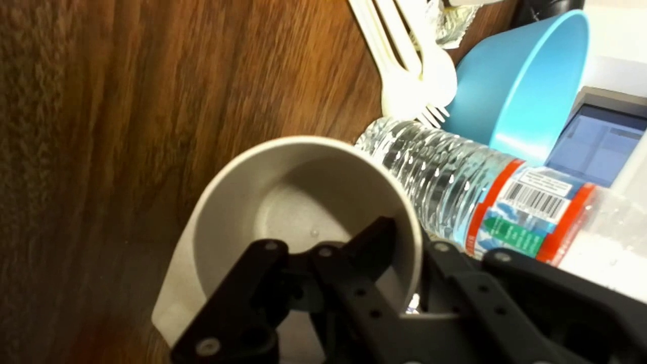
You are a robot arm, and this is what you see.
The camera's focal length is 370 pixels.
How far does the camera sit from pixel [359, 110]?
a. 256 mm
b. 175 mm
a.
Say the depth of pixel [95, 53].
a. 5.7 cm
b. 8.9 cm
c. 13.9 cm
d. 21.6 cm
c.
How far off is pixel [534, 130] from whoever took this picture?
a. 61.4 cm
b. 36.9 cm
b.
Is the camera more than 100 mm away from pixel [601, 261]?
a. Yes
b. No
a.
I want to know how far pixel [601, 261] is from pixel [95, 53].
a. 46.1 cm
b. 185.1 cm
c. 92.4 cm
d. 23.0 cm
d.
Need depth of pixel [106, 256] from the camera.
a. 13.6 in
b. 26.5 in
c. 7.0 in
c.
